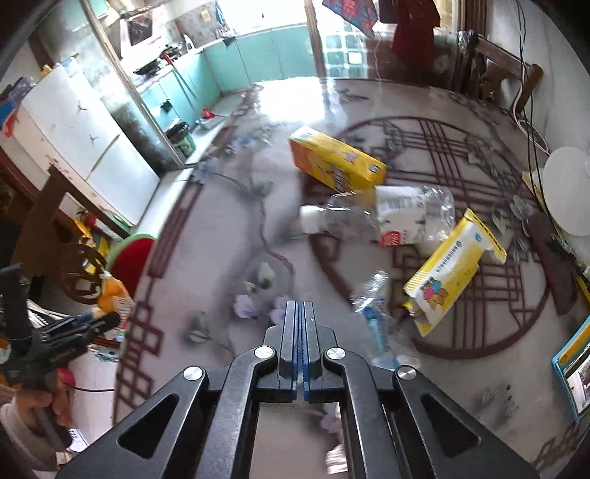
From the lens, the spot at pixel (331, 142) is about 10 in away.
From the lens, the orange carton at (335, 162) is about 10 in away.
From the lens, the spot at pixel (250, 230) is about 12 in away.
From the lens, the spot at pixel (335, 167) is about 10 in away.
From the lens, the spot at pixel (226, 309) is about 10 in away.
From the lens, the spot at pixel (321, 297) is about 9 in away.
